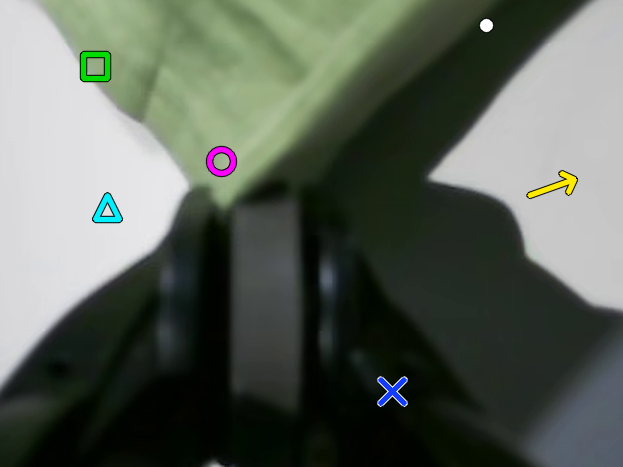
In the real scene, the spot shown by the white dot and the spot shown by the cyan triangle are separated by 5.1in, point to point.
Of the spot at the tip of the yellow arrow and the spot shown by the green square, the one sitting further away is the spot shown by the green square.
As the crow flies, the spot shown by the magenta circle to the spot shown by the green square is 2.0in.
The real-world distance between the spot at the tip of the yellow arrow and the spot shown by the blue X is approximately 1.6in.
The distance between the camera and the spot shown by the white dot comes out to 4.4in.
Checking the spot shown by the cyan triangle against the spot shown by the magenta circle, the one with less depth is the spot shown by the magenta circle.
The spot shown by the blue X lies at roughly 3.3in from the camera.
